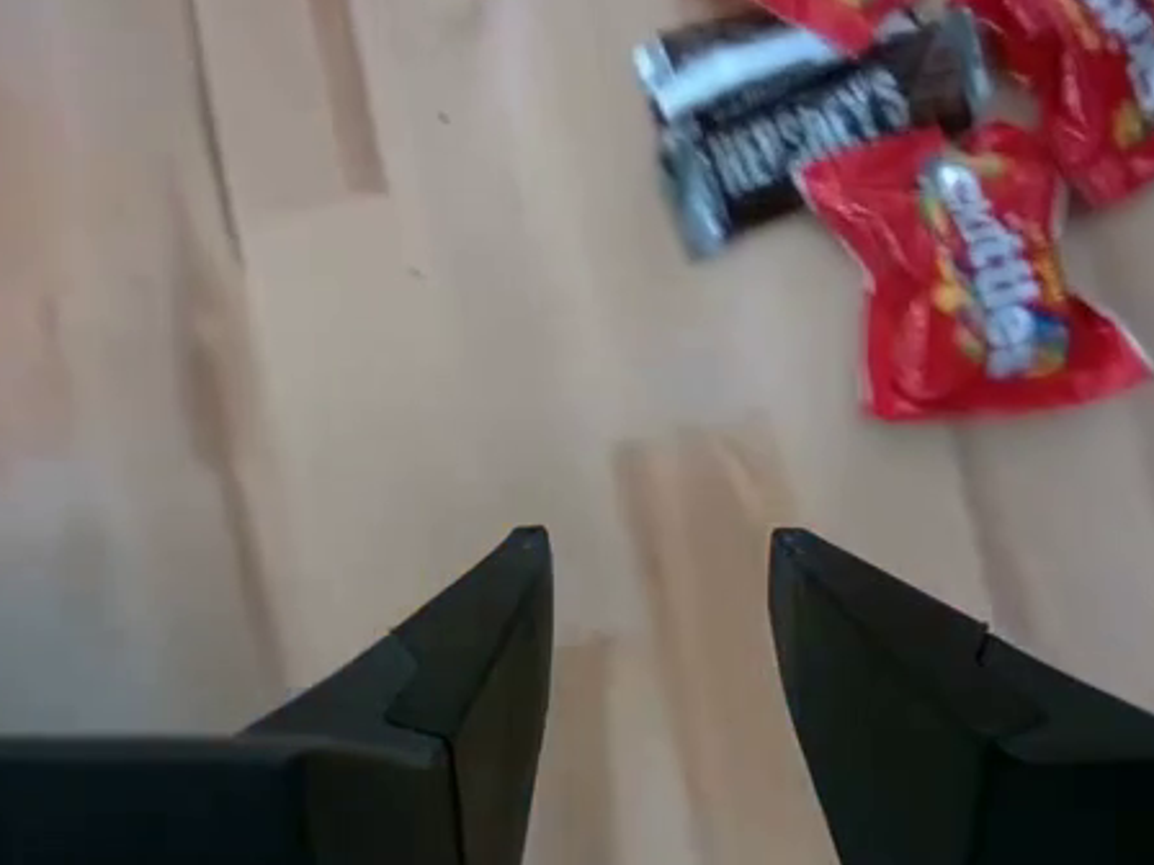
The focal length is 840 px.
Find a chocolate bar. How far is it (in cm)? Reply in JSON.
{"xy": [737, 148], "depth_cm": 21.1}
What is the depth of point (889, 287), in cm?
20.8
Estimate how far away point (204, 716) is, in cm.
22.0
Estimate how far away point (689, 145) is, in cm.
21.2
